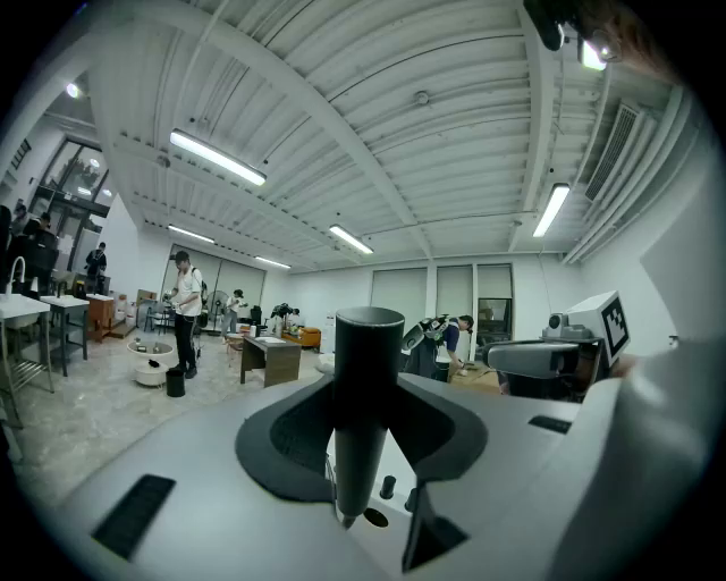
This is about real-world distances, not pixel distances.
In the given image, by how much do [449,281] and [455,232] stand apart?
1214 mm

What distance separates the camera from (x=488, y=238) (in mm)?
2763

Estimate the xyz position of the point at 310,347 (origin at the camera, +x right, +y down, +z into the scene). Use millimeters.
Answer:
(-1446, 1696, 4917)

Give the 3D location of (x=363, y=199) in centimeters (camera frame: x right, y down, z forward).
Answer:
(7.9, -137.2, 234.3)

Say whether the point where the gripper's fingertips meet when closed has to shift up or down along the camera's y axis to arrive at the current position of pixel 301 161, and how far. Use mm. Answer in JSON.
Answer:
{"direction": "up", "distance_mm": 1609}

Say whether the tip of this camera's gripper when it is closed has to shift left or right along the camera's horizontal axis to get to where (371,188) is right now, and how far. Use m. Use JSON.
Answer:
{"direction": "right", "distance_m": 0.172}

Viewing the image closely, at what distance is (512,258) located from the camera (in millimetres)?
2804

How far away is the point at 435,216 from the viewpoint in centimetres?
248.6

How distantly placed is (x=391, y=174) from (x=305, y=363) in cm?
379.3

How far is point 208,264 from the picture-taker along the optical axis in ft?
13.478

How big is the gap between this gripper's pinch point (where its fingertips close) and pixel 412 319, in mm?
4029

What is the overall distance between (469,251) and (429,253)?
2.769 ft

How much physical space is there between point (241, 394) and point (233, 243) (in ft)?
14.074

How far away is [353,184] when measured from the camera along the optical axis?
2054mm

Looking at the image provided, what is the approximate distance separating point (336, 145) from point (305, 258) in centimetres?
418.3

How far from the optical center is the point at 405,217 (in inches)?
94.40

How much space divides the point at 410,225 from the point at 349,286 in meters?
2.772

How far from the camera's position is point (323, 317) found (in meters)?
5.211

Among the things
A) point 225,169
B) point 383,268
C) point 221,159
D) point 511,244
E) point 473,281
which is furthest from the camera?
point 383,268

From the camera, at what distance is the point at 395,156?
1524 mm

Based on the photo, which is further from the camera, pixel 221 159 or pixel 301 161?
pixel 301 161

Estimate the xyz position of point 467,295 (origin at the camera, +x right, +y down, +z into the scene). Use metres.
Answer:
(2.371, 0.084, 3.322)

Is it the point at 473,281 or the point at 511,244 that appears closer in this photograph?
the point at 511,244

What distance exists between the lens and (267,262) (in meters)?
5.202

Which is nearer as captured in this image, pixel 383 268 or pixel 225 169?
pixel 225 169

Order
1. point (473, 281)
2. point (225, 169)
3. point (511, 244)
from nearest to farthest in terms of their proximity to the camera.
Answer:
point (225, 169) → point (511, 244) → point (473, 281)

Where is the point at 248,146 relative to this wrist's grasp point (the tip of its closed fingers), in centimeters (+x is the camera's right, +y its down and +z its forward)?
(-125.3, -170.9, 128.5)
